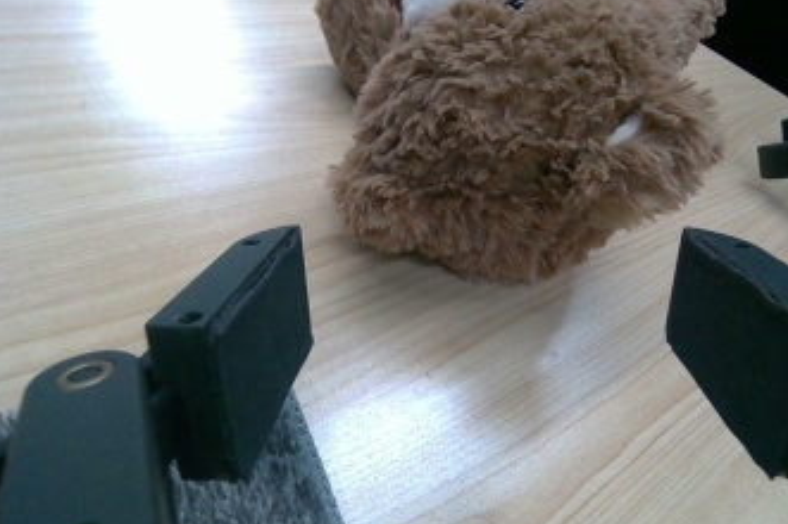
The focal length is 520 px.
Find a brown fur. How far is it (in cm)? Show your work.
Position in the image: (484, 182)
Edges: (358, 131), (717, 131)
Span in the image = 717 - 358 = 359 px
True span: about 12.8 cm
Depth = focal length * true span / span in the image = 520 * 12.8 / 359 = 18.5 cm
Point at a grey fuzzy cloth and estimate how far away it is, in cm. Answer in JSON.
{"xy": [270, 513], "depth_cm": 14.2}
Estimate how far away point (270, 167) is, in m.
0.254
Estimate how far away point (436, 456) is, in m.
0.177
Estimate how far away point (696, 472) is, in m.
0.195
